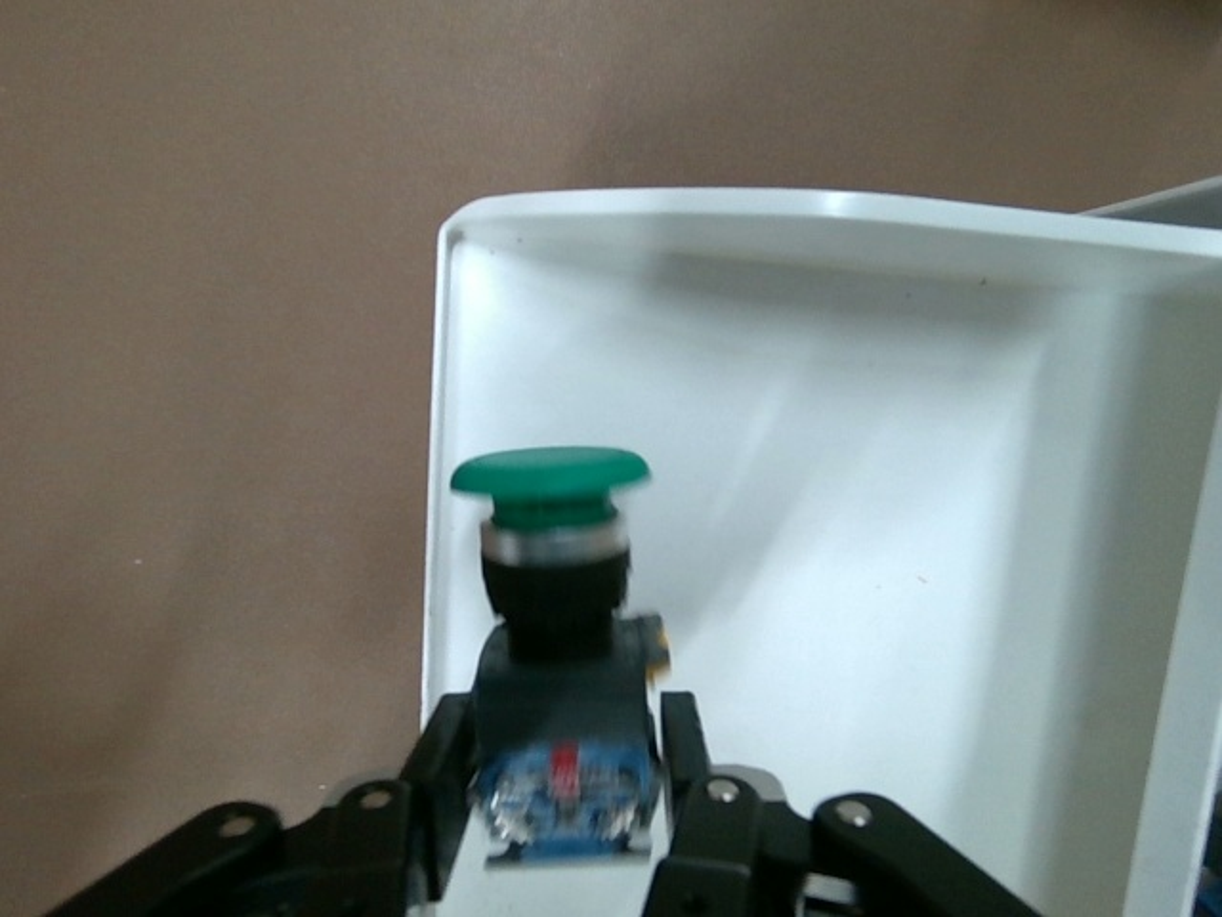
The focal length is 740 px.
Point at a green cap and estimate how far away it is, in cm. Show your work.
Pixel: (558, 486)
Edges: (475, 494), (644, 479)
Span in pixels = sqrt((644 - 475)**2 + (494 - 479)**2) = 170 px
Real span ~ 3.1 cm
Depth = focal length * real span / span in pixels = 740 * 3.1 / 170 = 13.5 cm
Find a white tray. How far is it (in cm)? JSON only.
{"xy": [923, 421], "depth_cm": 20.0}
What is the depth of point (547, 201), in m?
0.140
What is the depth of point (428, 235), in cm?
25.5
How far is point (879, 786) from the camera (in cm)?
22.5
